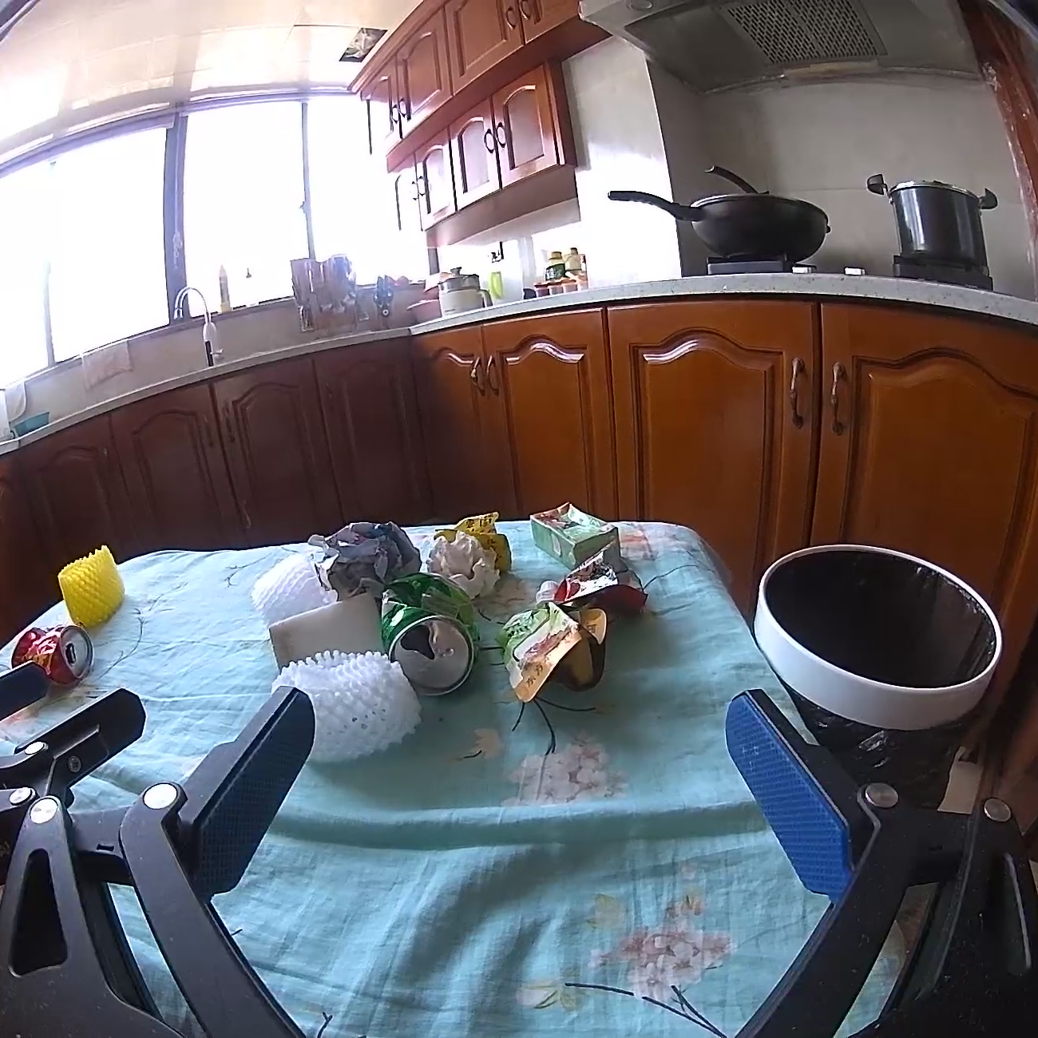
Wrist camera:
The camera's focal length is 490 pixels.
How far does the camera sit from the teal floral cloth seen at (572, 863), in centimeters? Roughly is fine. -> approx. 18 centimeters
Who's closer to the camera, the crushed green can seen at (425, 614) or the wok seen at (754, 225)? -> the crushed green can
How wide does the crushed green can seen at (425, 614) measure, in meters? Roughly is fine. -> approx. 0.06 meters
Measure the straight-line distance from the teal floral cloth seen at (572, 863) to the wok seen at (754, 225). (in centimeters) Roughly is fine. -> approx. 107 centimeters
